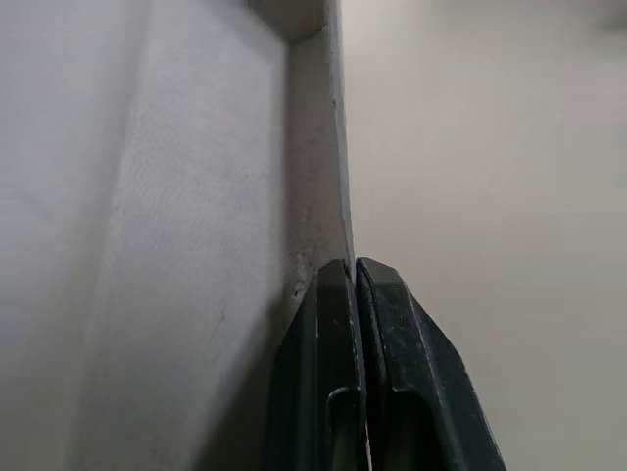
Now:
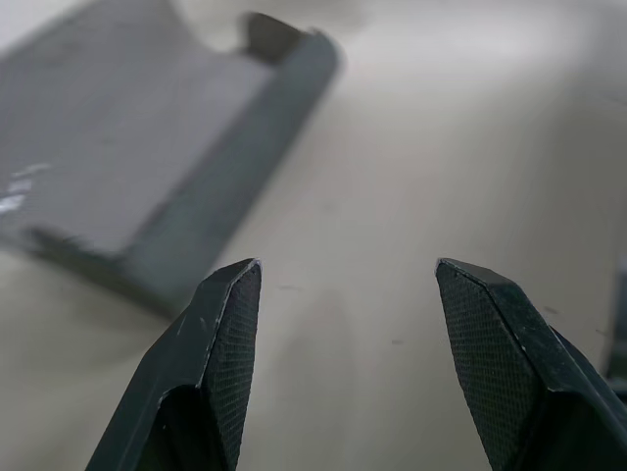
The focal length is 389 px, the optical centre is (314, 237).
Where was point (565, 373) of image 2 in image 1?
on the gripper
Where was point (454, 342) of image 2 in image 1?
on the gripper
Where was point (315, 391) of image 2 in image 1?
out of view
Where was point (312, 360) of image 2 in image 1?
out of view
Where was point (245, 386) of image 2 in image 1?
on the gripper
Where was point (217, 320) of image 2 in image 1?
on the gripper
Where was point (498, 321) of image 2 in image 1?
on the gripper
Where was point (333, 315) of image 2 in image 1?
out of view
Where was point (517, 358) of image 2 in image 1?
on the gripper
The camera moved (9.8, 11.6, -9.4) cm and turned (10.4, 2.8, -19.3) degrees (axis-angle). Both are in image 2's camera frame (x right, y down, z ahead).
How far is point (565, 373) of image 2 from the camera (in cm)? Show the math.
Match in image 1: it moves with the camera, so can't triangulate
Estimated depth ≈ 5.8 cm
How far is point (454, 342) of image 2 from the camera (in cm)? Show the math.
Match in image 1: it moves with the camera, so can't triangulate
Estimated depth ≈ 9.3 cm
